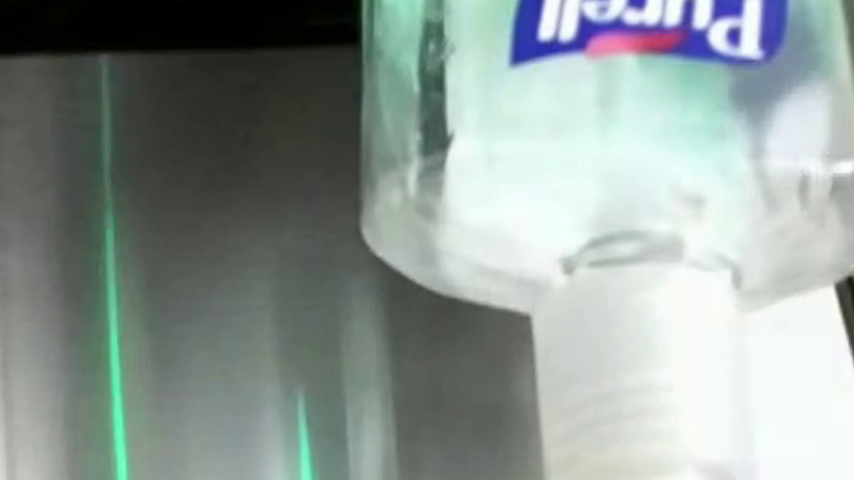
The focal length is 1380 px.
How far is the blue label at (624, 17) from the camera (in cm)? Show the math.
Physical size: about 3.6 cm
Opposite edges: (514, 17), (787, 17)
Size in the image = 787 - 514 = 273 px
Depth = focal length * physical size / size in the image = 1380 * 3.6 / 273 = 18.2 cm
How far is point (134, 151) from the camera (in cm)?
36.6
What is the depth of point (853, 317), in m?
0.34
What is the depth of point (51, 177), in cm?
36.1
